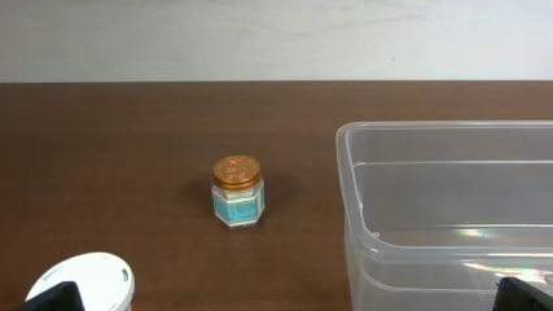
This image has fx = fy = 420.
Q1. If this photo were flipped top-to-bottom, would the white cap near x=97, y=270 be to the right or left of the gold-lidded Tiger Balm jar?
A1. left

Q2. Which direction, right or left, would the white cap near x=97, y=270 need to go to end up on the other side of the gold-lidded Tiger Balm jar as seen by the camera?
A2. right

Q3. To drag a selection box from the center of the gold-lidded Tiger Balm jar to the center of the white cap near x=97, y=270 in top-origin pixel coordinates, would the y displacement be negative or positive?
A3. positive

